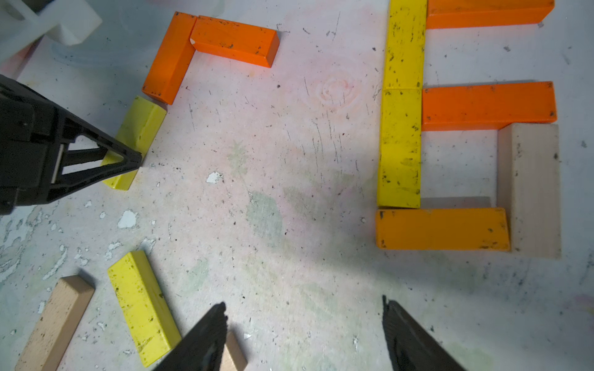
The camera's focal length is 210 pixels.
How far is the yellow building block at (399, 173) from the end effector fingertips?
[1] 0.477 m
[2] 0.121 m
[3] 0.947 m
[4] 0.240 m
[2] 0.121 m
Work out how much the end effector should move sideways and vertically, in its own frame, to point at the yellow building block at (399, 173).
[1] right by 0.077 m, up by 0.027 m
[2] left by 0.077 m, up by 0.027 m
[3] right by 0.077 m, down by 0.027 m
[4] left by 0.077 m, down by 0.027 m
[1] right by 0.077 m, up by 0.027 m
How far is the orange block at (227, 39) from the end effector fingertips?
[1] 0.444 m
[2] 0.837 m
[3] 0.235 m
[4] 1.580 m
[3] 0.235 m
